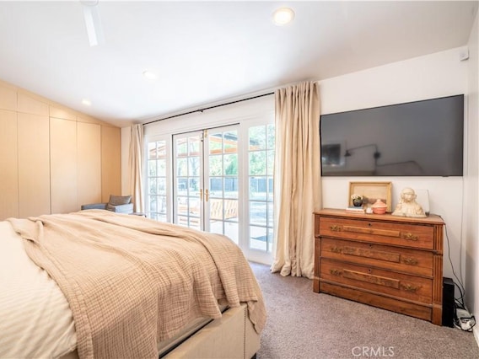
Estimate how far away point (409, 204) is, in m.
2.22
